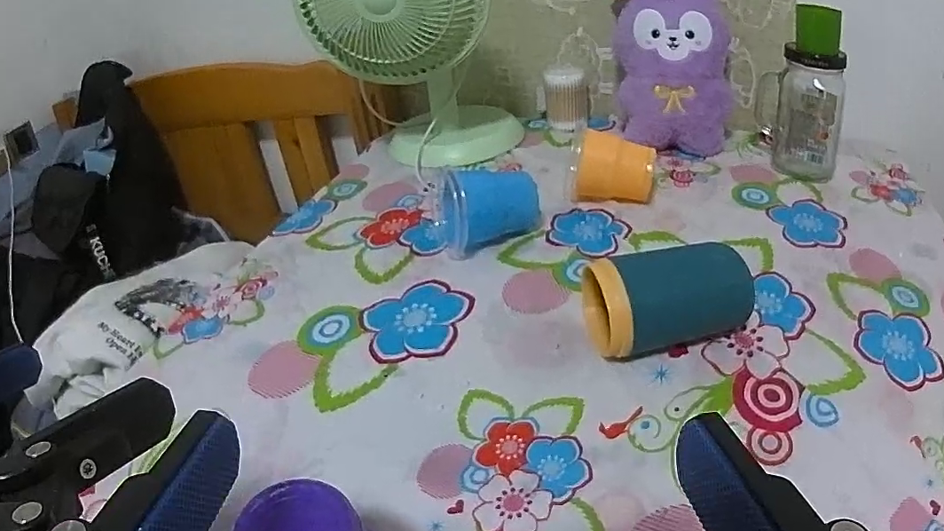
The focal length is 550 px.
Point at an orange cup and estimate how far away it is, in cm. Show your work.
Pixel: (614, 167)
Opposite edges: (611, 202), (620, 137)
Span in the image = √((620 - 611)² + (202 - 137)²) = 66 px
Real span ≈ 6.2 cm
Distance = focal length × real span / span in the image = 550 × 6.2 / 66 = 51.7 cm
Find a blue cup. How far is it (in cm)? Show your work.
Pixel: (492, 209)
Opposite edges: (489, 170), (489, 243)
Span in the image = 243 - 170 = 73 px
Real span ≈ 6.2 cm
Distance = focal length × real span / span in the image = 550 × 6.2 / 73 = 46.7 cm
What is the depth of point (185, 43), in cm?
87.4
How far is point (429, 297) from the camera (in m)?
0.43
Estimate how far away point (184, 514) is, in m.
0.08
